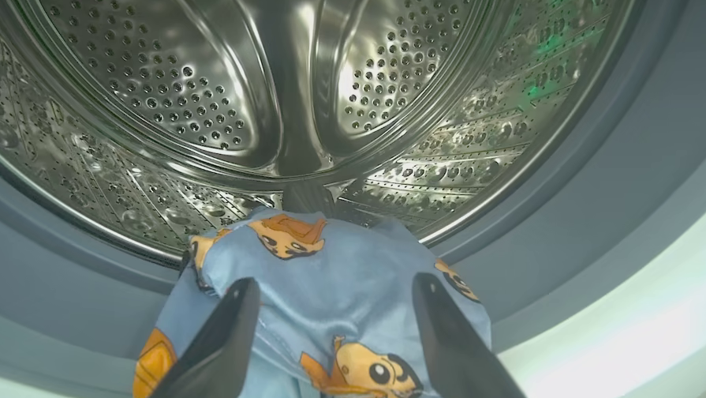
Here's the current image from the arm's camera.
depth to the cloth near (330, 287): 0.16 m.
depth separation the spot at pixel (451, 231) to the spot at pixel (359, 84): 0.19 m.
Distance (the spot at pixel (409, 27), the spot at pixel (451, 231)): 0.27 m.
dist the cloth near (330, 287) to the spot at pixel (634, 152): 0.14 m.
3D dist the spot at pixel (698, 285) to the spot at pixel (281, 233): 0.19 m.
closer one (the spot at pixel (409, 27), the spot at pixel (696, 264)): The spot at pixel (696, 264).
